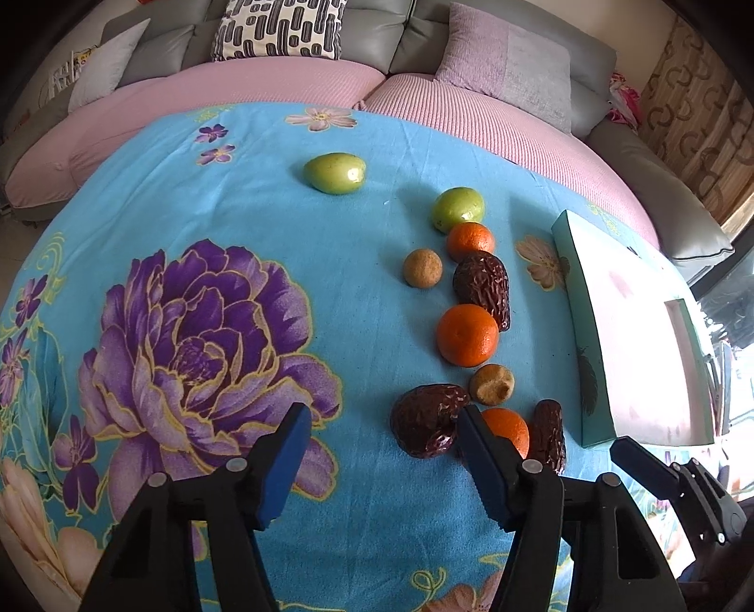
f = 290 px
The blue flowered cloth near column 200, row 292 lies, in relation to the small brown round fruit near column 422, row 266, on the left side of it in the image.
The dark wrinkled date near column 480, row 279, when compared with the blue flowered cloth near column 200, row 292 in the photo, sits on the right.
